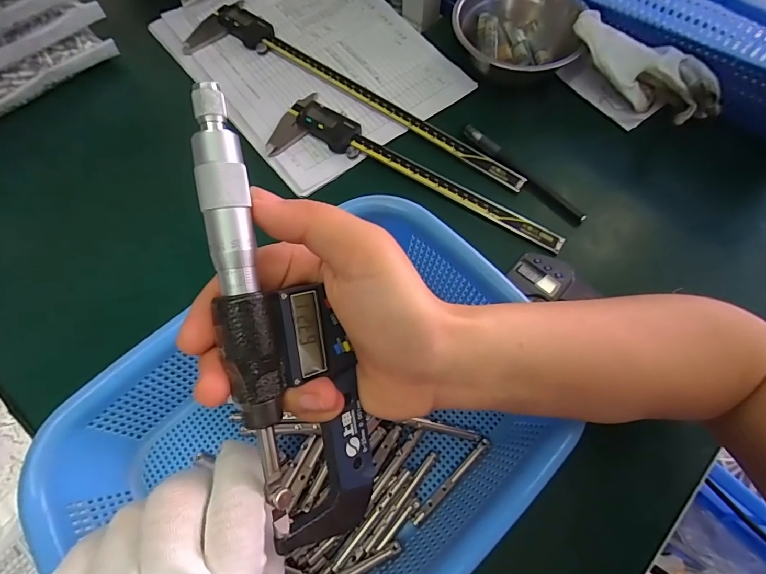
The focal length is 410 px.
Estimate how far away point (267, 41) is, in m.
0.409
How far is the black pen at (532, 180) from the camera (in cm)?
38.6
